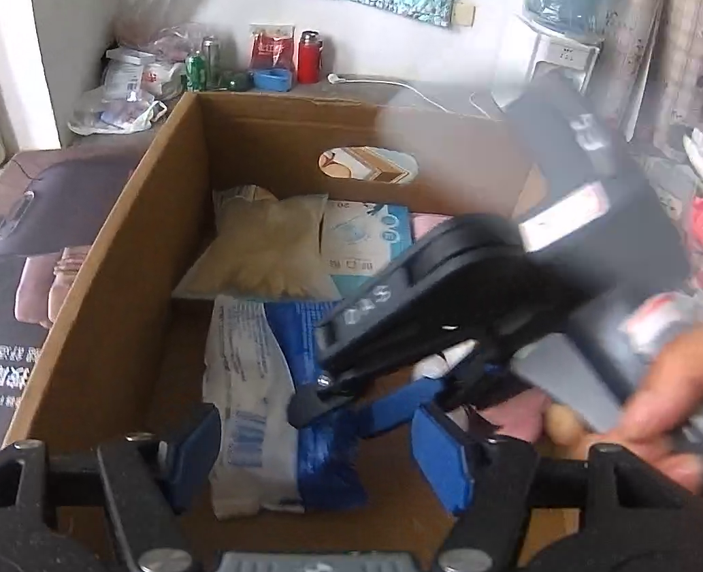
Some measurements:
I need to know: is the red flask at (307, 56) nearer the camera than point (689, 197) is? Yes or no? No
What distance is the blue tissue pack at (307, 435) from the camera at? Tell me briefly. From the lens, the blue tissue pack at (307, 435) is about 0.247 m away.
how far away is the red flask at (307, 56) from the cream bag at (263, 253)
Tell me briefly. From the cream bag at (263, 253) to the red flask at (307, 56) it is 1.550 m.
Depth reading at the cream bag at (263, 253)? Tell me briefly. The cream bag at (263, 253) lies at roughly 0.359 m from the camera.
